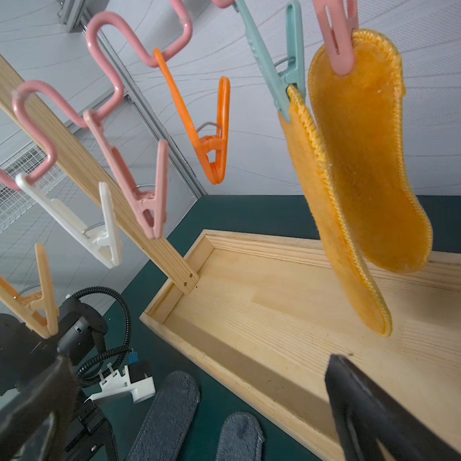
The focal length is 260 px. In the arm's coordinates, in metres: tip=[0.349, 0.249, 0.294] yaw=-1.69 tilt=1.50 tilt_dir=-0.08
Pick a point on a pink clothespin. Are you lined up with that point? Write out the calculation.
Pink clothespin: pixel (336, 32)
Where the gripper would land if it went straight down: below the picture
Offset right in the picture ≈ 0.120 m
Offset up in the picture ≈ 0.128 m
Picture right, in the arm's axes = (cos(yaw), sin(yaw)) = (cos(-1.69), sin(-1.69)) = (-0.119, -0.993)
Picture up, in the arm's axes = (-sin(yaw), cos(yaw)) = (0.993, -0.119)
Move = offset right * picture right + offset up * picture up = 0.120 * (-0.119, -0.993) + 0.128 * (0.993, -0.119) = (0.113, -0.134) m
Target = tip + move = (0.349, 0.249) + (0.113, -0.134) = (0.462, 0.115) m
Distance to move = sqrt(0.113^2 + (-0.134)^2) = 0.175 m
Lined up (within 0.02 m)? 0.175 >= 0.02, so no
